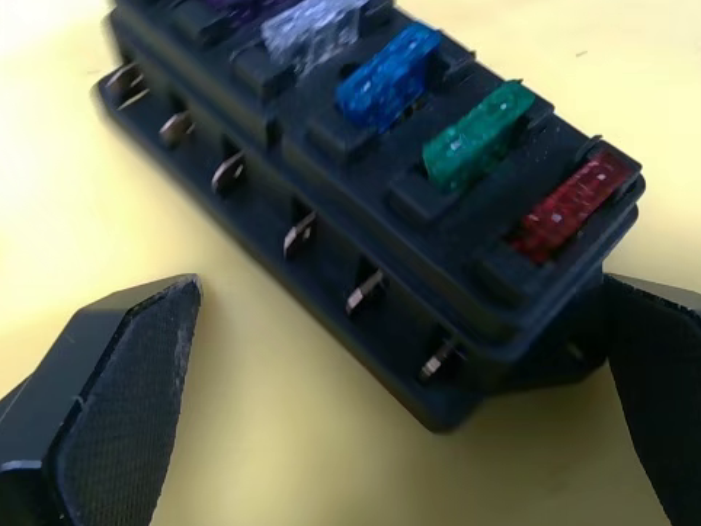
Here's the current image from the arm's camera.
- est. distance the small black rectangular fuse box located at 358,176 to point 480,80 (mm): 28
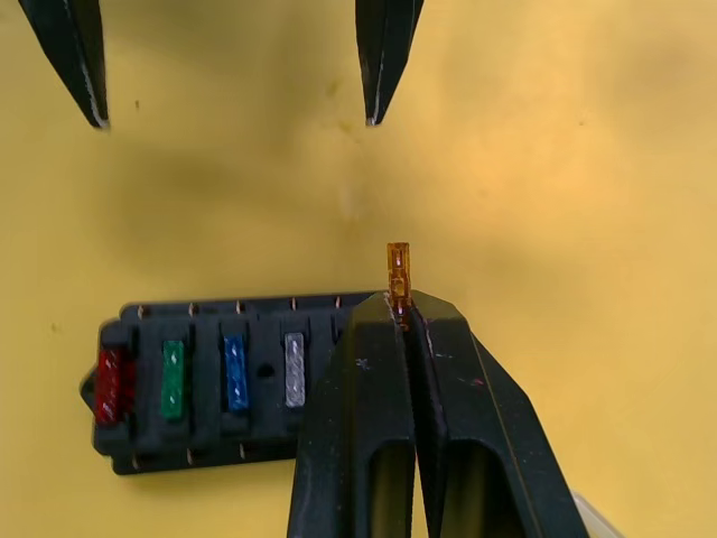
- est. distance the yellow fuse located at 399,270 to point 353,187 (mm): 76
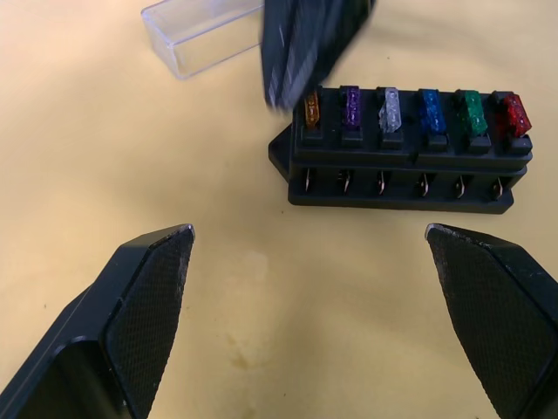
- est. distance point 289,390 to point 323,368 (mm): 14
